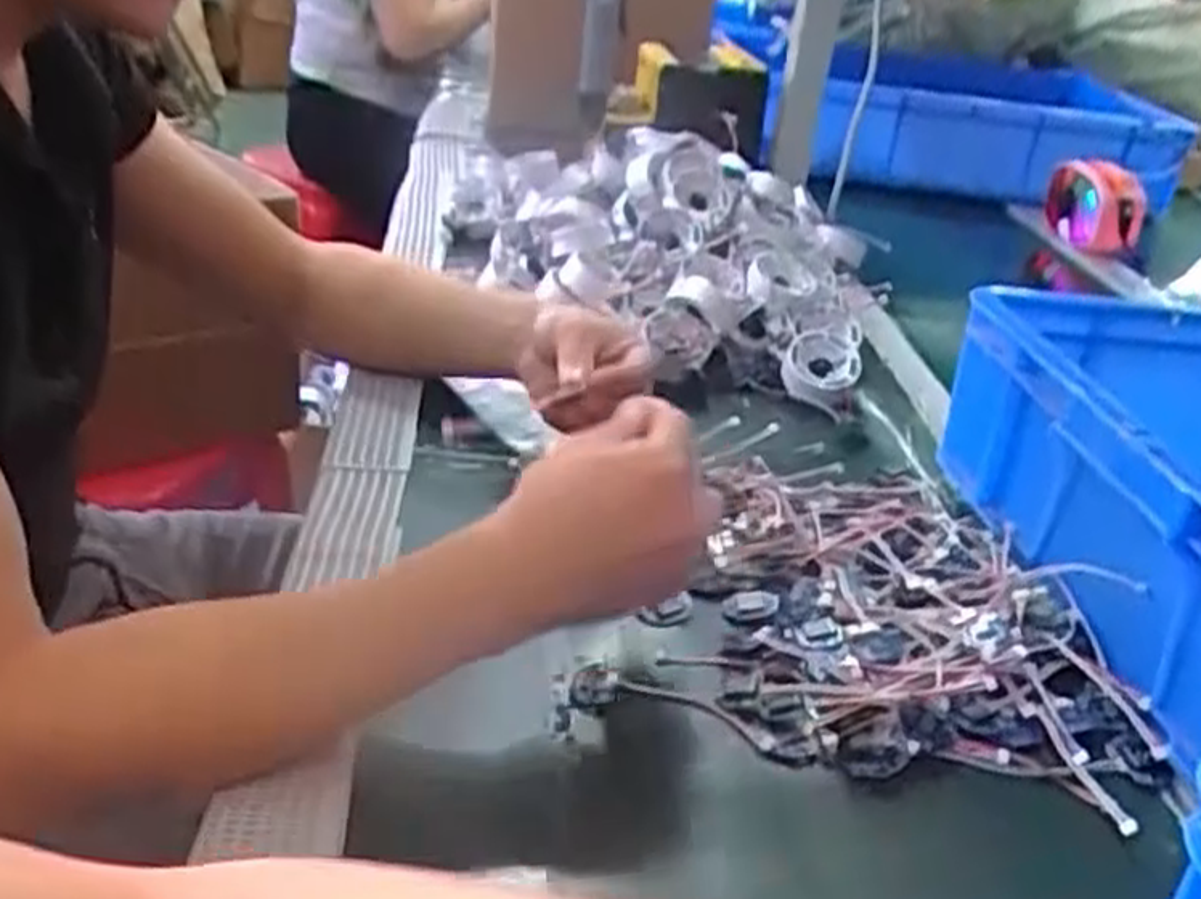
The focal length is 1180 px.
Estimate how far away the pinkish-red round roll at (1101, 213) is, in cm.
130.5
